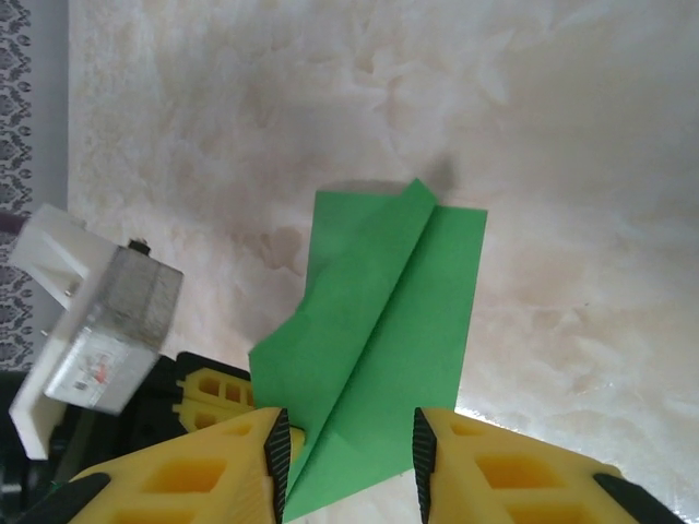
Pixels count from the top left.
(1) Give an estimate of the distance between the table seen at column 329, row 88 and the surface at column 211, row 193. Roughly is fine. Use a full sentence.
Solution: The surface at column 211, row 193 lies at a distance from the table seen at column 329, row 88 of about 0.13 m.
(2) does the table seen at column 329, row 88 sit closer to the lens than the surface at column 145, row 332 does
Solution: No
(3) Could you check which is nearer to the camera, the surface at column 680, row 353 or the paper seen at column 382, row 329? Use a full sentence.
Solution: Between the surface at column 680, row 353 and the paper seen at column 382, row 329, the one closer to the camera is the surface at column 680, row 353.
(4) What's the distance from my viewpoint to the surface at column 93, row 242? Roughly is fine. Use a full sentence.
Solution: The surface at column 93, row 242 lies at roughly 0.15 m from the camera.
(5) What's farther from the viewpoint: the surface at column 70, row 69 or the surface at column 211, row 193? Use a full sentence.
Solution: Comparing the surface at column 211, row 193 and the surface at column 70, row 69, the more distant object is the surface at column 70, row 69.
